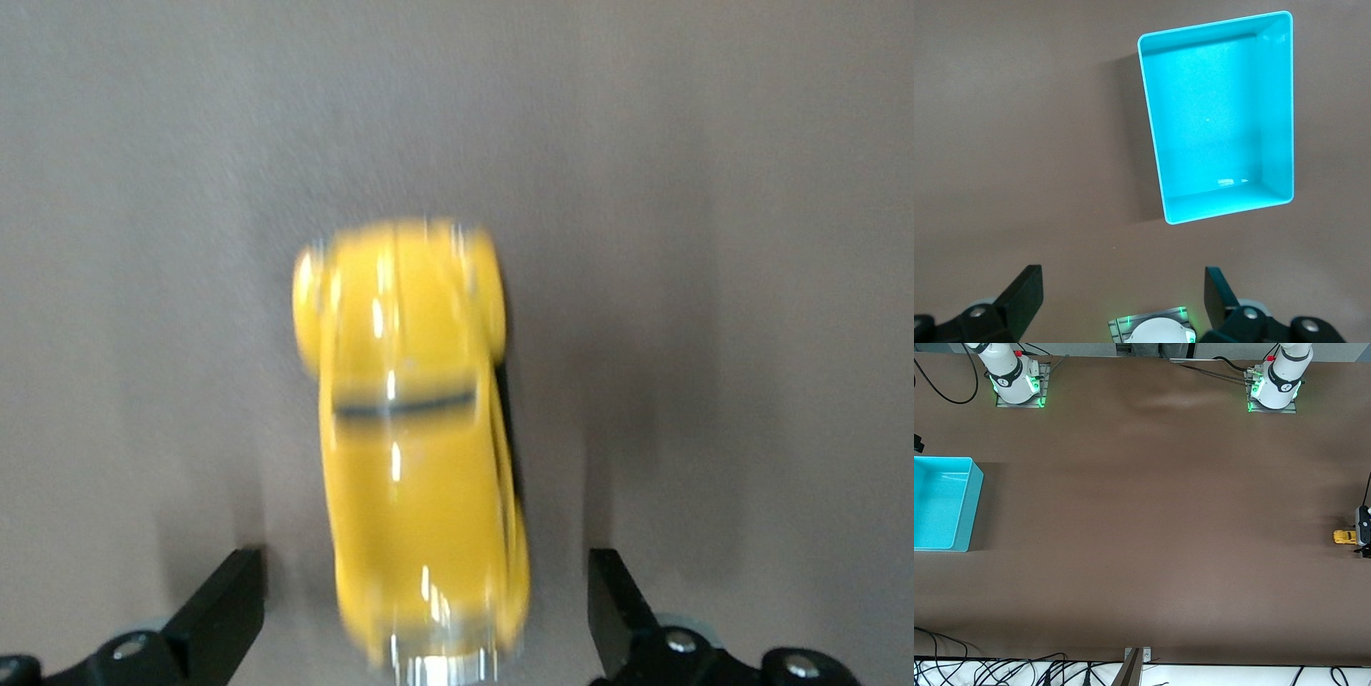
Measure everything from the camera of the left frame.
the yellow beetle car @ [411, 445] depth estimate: 11.5 centimetres
